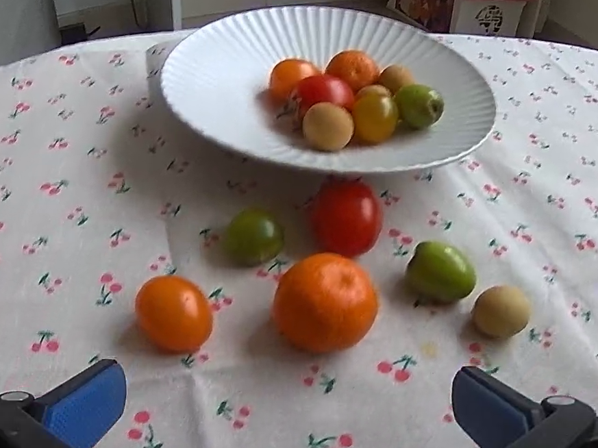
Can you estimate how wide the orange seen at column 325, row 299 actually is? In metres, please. Something like 0.041 metres.
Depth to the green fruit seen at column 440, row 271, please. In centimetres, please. It's 22.7 centimetres away.
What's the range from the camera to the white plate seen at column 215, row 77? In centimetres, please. The camera is 31.6 centimetres from the white plate seen at column 215, row 77.
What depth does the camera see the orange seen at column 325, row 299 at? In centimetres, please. Around 19.7 centimetres.
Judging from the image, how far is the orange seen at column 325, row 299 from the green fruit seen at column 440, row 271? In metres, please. I get 0.063 metres.
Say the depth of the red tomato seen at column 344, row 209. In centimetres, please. Its depth is about 24.1 centimetres.
